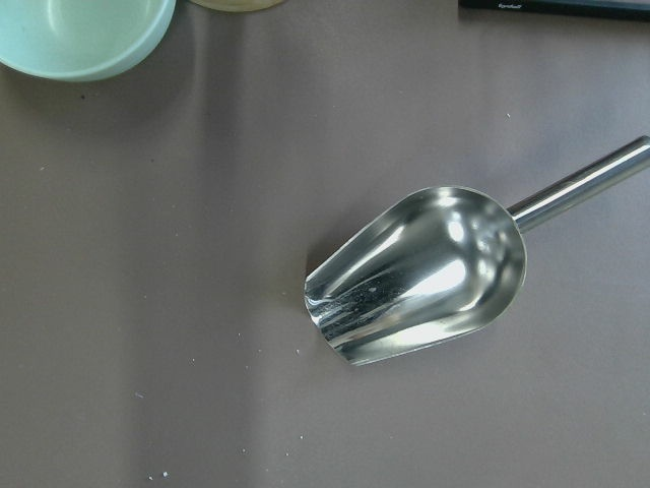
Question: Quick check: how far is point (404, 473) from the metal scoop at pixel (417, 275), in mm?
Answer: approximately 148 millimetres

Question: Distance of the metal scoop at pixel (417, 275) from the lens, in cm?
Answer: approximately 30.9 centimetres

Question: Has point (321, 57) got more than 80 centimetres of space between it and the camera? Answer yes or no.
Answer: no

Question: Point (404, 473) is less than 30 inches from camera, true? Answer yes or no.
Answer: yes

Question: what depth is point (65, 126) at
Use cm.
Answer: approximately 32.8 centimetres

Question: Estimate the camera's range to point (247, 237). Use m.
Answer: approximately 0.331 metres

